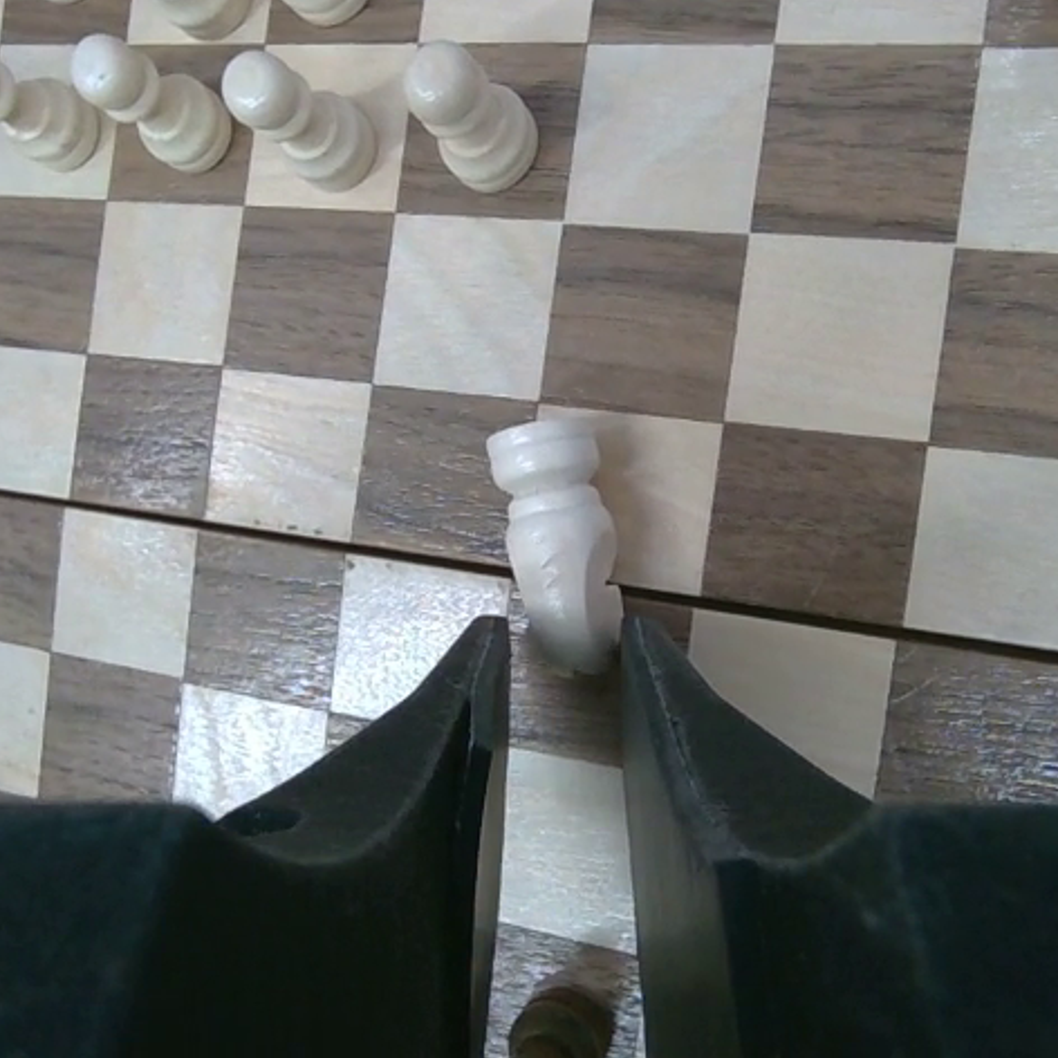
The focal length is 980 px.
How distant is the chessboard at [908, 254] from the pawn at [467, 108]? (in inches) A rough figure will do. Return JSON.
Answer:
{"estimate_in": 3}
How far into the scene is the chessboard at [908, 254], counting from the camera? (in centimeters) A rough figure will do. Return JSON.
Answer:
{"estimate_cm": 15}
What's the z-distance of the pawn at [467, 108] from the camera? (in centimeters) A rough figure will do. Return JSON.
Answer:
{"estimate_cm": 14}
